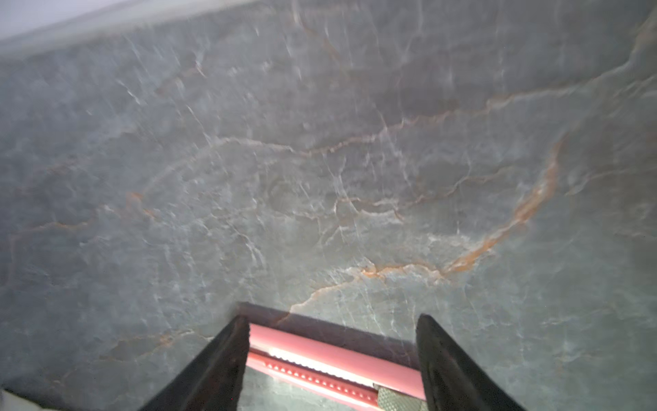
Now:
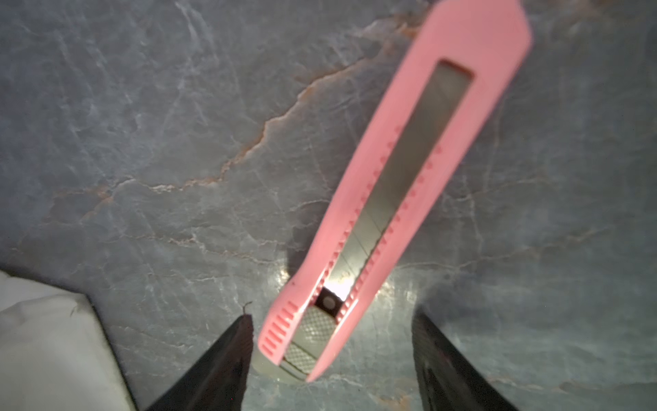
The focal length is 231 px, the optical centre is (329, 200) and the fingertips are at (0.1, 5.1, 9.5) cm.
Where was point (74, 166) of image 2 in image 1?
[147, 320]
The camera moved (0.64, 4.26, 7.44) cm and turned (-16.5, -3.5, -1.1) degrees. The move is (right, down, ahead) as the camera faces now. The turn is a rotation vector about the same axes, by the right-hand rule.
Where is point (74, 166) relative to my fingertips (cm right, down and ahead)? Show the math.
In image 1: (147, 320)
Lens distortion: small
With the camera's turn undone = (147, 320) rotated by (16.5, 3.5, 1.1) degrees = (183, 239)
Parallax in x = 183 − 74 = 109 px
Pixels from centre = 183 − 329 = -146 px
Depth = (focal length × move right − pixels from centre × move ahead) / parallax = (231 × 0.64 − (-146) × 7.44) / 109 = (147.84 − (-1086.24)) / 109 = 1234.08 / 109 = 11.3 cm
Right of the camera ≈ -12.6 cm
Down from the camera ≈ -1.5 cm
Offset = (right, down, depth) − fingertips = (-12.6, -1.5, 11.3) − (0.1, 5.1, 9.5) = (-12.7, -6.6, 1.8) cm
Between the fingers? no
